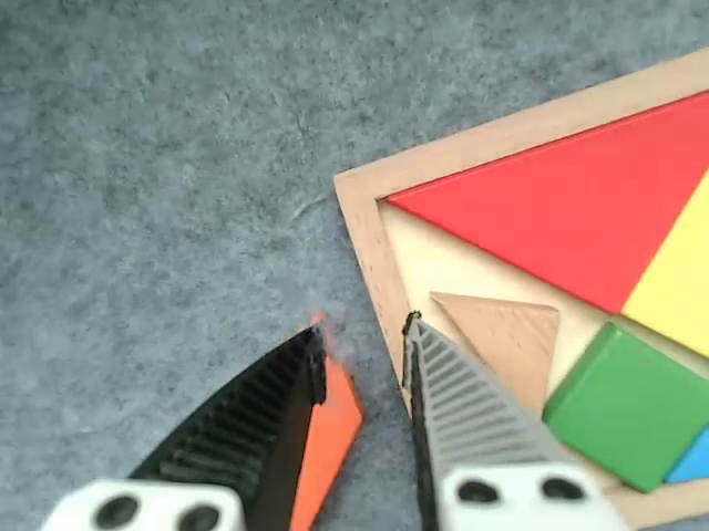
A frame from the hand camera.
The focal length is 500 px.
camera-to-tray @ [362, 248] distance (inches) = 5.3
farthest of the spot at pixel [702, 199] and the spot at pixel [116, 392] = spot at pixel [116, 392]
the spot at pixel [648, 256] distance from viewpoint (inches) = 5.1
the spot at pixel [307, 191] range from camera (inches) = 5.6
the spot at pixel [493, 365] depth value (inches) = 5.4
